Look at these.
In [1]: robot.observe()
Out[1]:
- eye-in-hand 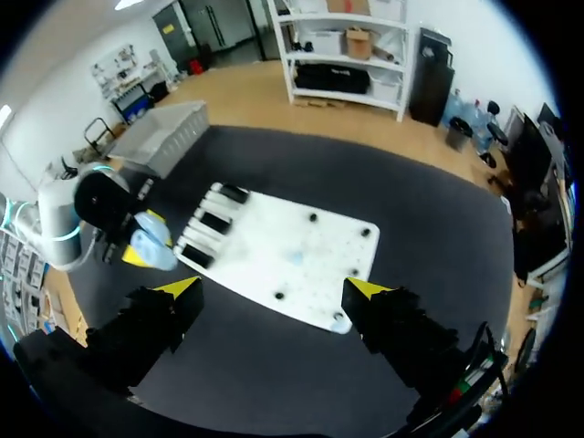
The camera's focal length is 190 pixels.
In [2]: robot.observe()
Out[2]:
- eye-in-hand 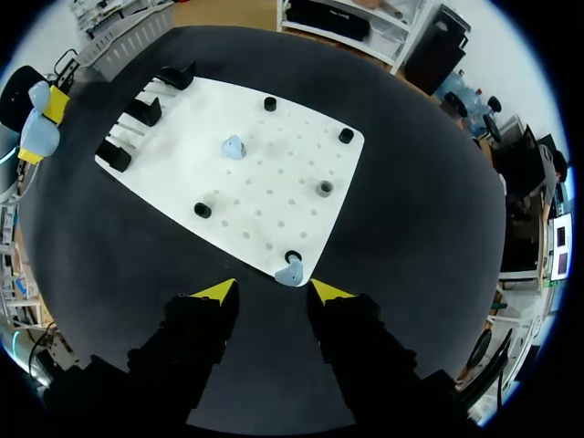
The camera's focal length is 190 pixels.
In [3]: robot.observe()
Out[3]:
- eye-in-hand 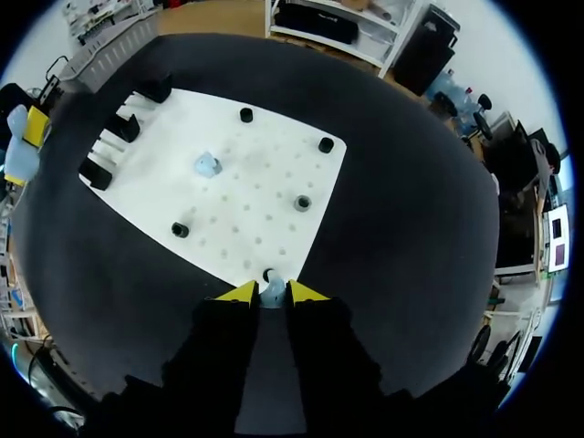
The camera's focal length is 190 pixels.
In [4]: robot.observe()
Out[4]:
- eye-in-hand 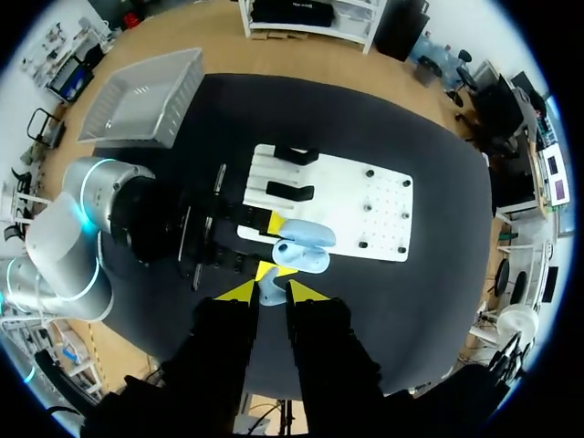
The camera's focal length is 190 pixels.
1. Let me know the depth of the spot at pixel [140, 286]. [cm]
29.0
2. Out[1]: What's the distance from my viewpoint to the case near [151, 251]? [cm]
14.6
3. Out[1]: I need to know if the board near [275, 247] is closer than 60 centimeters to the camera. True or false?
True
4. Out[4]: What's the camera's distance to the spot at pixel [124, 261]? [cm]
29.6
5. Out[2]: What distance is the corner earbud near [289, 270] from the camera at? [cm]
11.7
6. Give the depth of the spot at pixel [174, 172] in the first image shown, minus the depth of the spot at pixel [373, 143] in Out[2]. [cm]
23.4
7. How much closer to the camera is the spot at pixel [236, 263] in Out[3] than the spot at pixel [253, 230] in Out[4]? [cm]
15.0
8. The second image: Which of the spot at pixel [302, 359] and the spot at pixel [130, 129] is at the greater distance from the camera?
spot at pixel [130, 129]
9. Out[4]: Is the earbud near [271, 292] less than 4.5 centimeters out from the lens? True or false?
False
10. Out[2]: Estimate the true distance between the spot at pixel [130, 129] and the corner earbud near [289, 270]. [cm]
24.4
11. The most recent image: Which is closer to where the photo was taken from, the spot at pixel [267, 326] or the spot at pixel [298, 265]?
spot at pixel [298, 265]
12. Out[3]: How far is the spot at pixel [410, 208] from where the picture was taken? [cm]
17.0
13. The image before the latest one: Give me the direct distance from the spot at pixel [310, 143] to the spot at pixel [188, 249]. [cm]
14.3
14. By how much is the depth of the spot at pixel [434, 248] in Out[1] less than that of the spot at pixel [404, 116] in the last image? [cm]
10.1
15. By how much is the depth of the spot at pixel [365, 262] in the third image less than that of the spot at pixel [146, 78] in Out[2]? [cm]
4.0
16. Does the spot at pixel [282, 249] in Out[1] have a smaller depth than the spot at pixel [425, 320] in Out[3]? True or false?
False
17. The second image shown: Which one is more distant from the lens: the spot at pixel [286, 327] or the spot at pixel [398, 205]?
spot at pixel [398, 205]
